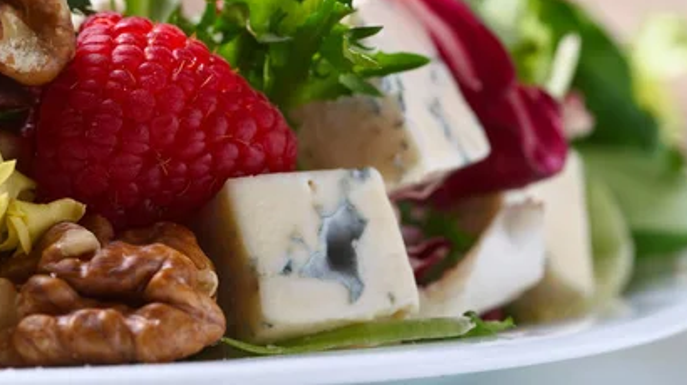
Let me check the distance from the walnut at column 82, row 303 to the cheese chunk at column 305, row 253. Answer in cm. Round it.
Roughly 3 centimetres.
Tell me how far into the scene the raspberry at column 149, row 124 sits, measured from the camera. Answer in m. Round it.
That's 0.23 metres.
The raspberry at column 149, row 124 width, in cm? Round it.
Around 2 centimetres across.
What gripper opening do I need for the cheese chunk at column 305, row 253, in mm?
Maybe 21 millimetres.
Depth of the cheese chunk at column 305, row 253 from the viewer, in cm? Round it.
The camera is 23 centimetres from the cheese chunk at column 305, row 253.
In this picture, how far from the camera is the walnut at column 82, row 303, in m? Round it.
It's about 0.21 metres away.
